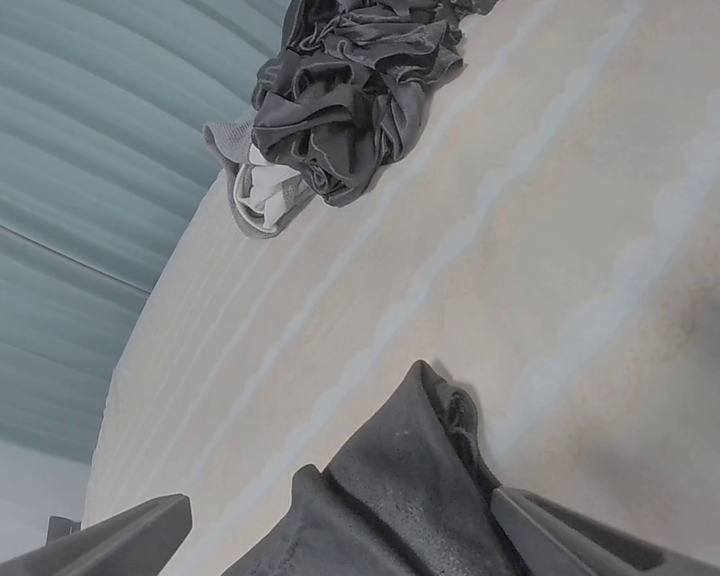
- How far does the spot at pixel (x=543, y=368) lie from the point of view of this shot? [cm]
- roughly 10.6 cm
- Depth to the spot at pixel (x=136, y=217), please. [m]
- roughly 1.278 m
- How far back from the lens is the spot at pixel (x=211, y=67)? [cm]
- roughly 114.8 cm
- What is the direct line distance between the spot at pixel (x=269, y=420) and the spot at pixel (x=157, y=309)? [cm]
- roughly 79.3 cm
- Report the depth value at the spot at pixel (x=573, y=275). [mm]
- roughly 114 mm
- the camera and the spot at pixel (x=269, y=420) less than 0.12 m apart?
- no
